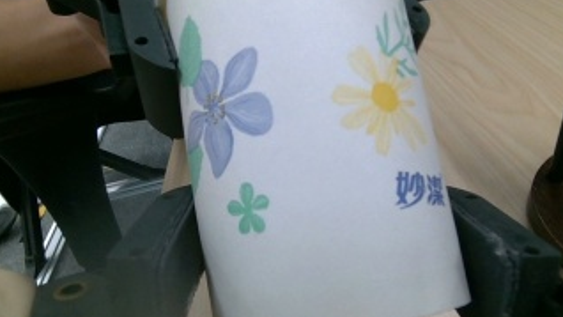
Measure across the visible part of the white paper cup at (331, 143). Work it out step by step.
Real span ~ 4.6 cm
Edges: (191, 165), (431, 128)
Span in the image = sqrt((431 - 191)**2 + (165 - 128)**2) = 243 px
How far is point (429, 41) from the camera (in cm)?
35.1
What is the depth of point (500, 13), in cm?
36.3
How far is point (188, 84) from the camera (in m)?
0.073
